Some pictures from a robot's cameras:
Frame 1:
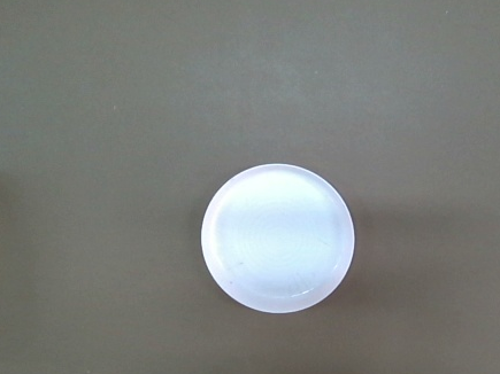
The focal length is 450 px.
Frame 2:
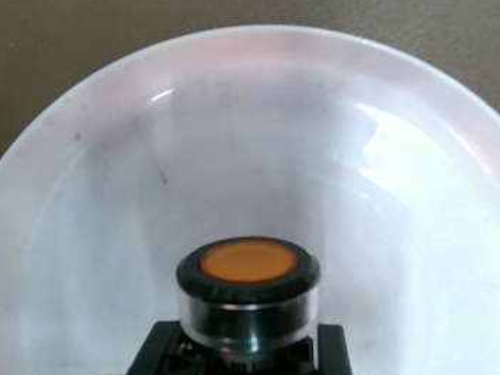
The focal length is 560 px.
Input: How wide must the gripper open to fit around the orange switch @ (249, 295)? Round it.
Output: Roughly 3 centimetres
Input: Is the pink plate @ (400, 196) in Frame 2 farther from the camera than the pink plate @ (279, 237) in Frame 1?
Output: No
